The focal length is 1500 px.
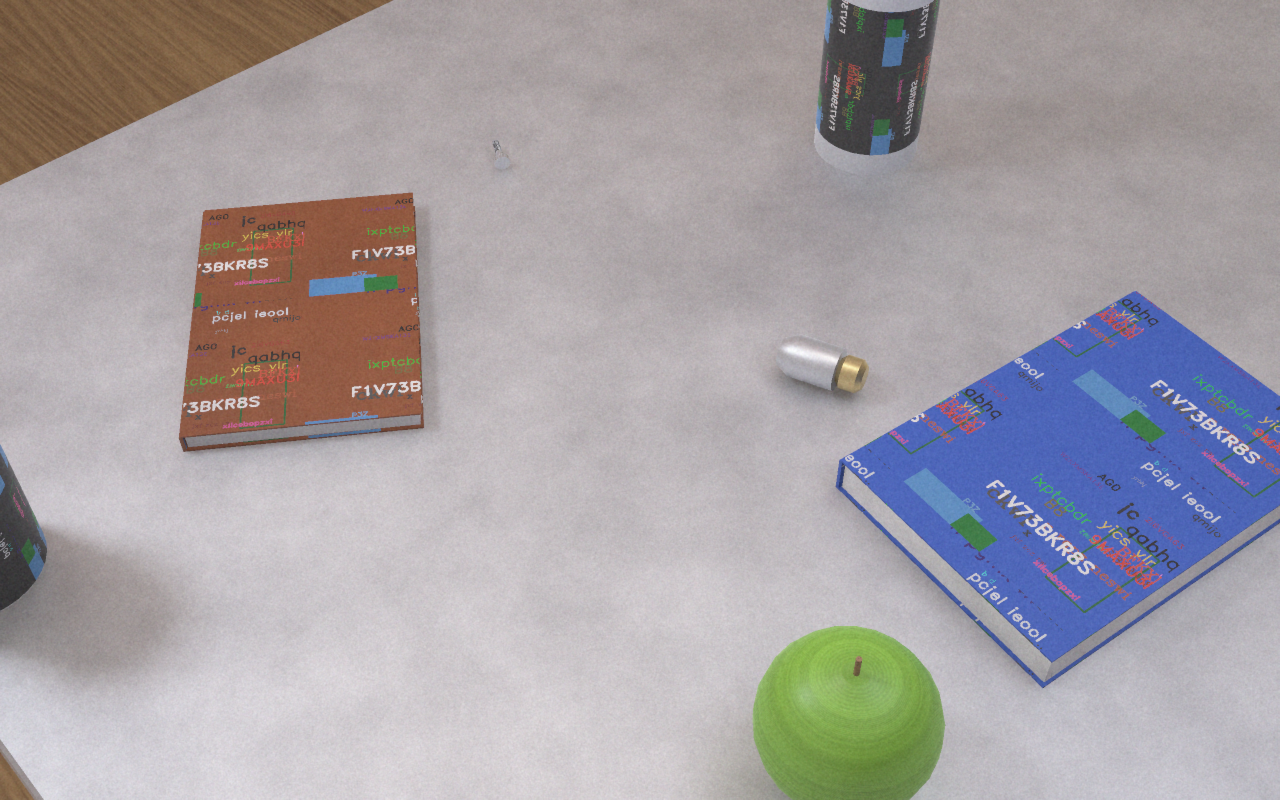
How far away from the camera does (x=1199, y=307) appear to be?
0.821 meters

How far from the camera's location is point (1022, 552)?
0.682m

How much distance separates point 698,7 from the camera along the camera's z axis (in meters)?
1.025

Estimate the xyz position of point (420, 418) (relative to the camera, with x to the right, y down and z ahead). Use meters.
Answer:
(-0.112, 0.009, 0.767)

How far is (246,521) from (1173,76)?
2.112 ft

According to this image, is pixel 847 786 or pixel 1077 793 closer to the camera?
pixel 847 786

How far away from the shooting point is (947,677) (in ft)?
2.171

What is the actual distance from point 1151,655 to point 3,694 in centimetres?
50.7

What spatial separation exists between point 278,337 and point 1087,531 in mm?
420

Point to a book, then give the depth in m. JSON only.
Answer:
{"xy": [1079, 482], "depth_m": 0.710}

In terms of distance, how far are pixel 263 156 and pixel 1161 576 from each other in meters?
0.571

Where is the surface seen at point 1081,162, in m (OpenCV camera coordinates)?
(0.267, -0.143, 0.907)

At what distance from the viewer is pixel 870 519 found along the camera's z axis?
721mm

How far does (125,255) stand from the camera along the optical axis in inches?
33.69

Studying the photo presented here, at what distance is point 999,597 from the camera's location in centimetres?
66.5

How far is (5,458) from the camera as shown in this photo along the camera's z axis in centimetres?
66.5

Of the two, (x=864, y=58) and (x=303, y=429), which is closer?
(x=303, y=429)

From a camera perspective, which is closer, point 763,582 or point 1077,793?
point 1077,793
